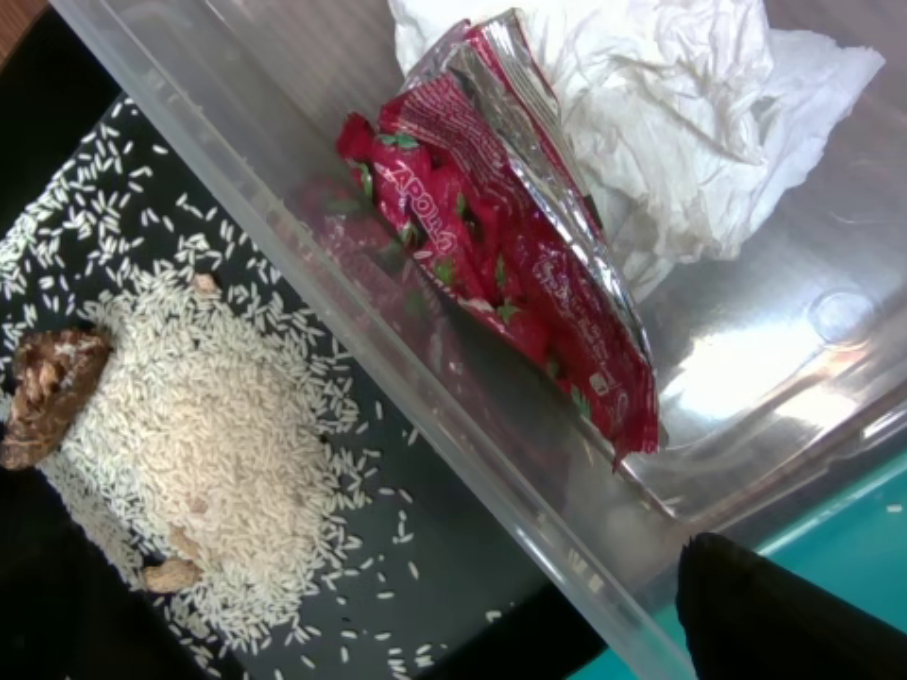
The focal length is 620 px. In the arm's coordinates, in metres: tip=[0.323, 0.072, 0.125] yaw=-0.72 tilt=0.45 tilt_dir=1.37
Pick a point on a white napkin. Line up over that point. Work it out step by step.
White napkin: at (709, 97)
Where the gripper would land: (469, 411)
Error right in the image ~ 0.066 m
Error up in the image ~ 0.095 m
Image right, in the arm's axes = (cos(yaw), sin(yaw)) = (cos(-0.72), sin(-0.72)) = (0.752, -0.659)
Image up, in the arm's axes = (-sin(yaw), cos(yaw)) = (0.659, 0.752)
Move = error right * image right + error up * image up = 0.066 * (0.752, -0.659) + 0.095 * (0.659, 0.752) = (0.112, 0.028) m
Goal = tip + move = (0.323, 0.072) + (0.112, 0.028) = (0.435, 0.100) m
Length of the move = sqrt(0.112**2 + 0.028**2) = 0.115 m
Already lined up (within 0.02 m)? 0.115 >= 0.02, so no
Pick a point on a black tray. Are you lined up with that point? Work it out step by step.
Black tray: at (53, 91)
Where the gripper would land: (469, 411)
Error right in the image ~ -0.154 m
Error up in the image ~ 0.116 m
Image right, in the arm's axes = (cos(yaw), sin(yaw)) = (cos(-0.72), sin(-0.72)) = (0.752, -0.659)
Image up, in the arm's axes = (-sin(yaw), cos(yaw)) = (0.659, 0.752)
Move = error right * image right + error up * image up = -0.154 * (0.752, -0.659) + 0.116 * (0.659, 0.752) = (-0.039, 0.189) m
Goal = tip + move = (0.323, 0.072) + (-0.039, 0.189) = (0.284, 0.261) m
Length of the move = sqrt((-0.039)**2 + 0.189**2) = 0.193 m
Lined up (within 0.02 m)? 0.193 >= 0.02, so no
